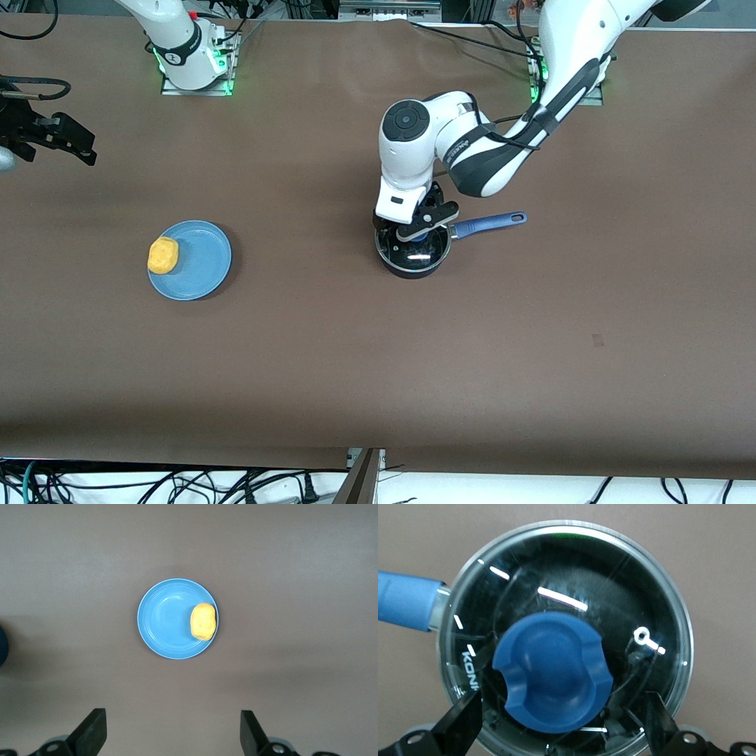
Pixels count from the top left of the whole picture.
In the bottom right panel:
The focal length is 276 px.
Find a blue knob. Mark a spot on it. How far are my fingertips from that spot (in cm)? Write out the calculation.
Where the fingertips would meet: pixel (564, 696), depth ≈ 16.4 cm
Blue knob: pixel (552, 672), depth ≈ 15.0 cm
Ahead = object depth - fingertip depth = 15.0 - 16.4 = -1.4 cm
Right of the fingertips ≈ -0.5 cm
Down from the fingertips ≈ -1.9 cm
Distance = sqrt(ahead^2 + right^2 + down^2) = sqrt((-1.4)^2 + (-0.5)^2 + (-1.9)^2) = 2.4 cm
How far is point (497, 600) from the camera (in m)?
0.185
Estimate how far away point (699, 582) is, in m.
0.269
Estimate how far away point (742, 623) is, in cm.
26.9
